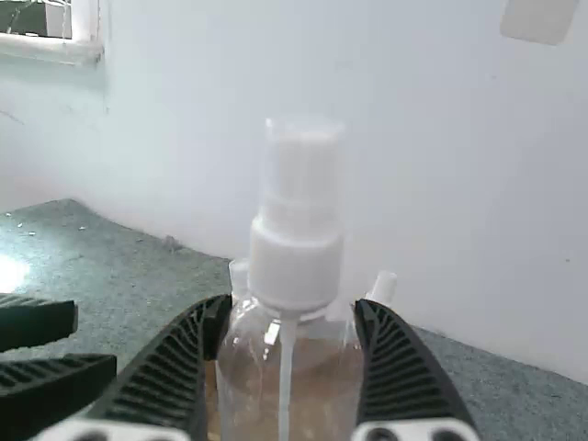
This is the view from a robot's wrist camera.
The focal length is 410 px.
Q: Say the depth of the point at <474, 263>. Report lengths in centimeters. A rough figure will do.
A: Around 48 cm.
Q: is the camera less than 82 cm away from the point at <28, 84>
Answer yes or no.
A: yes
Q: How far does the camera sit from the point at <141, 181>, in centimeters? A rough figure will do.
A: It's about 63 cm away.
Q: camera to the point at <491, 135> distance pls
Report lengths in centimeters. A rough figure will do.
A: 42 cm, roughly.
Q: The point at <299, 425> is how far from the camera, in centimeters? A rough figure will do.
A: It's about 11 cm away.
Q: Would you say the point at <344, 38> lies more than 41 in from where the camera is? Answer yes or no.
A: no
